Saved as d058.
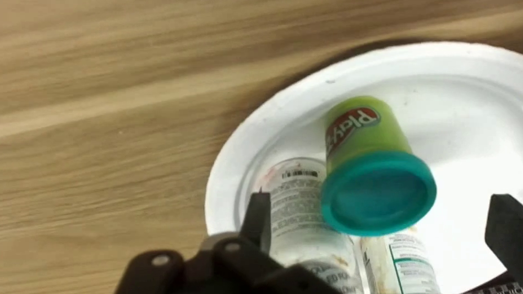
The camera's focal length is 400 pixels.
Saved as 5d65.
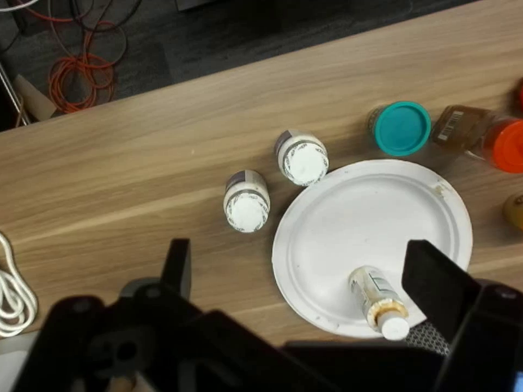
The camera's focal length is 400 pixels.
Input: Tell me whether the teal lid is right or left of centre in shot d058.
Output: Right
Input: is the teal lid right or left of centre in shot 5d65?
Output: Right
